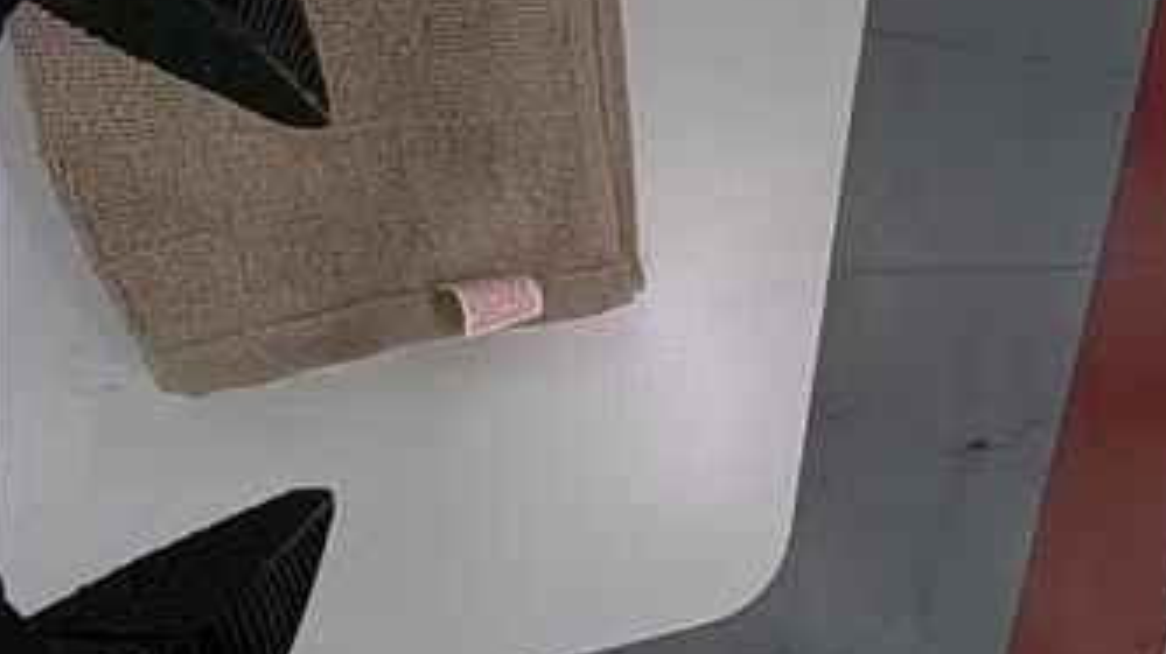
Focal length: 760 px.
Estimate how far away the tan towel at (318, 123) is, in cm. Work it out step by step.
Real size ~ 16.8 cm
Opposite edges: (55, 178), (620, 62)
Size in the image = sqrt((620 - 55)**2 + (178 - 62)**2) = 577 px
Depth = focal length * real size / size in the image = 760 * 16.8 / 577 = 22.1 cm
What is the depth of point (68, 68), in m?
0.200
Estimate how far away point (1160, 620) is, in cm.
240.8
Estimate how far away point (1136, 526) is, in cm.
218.0
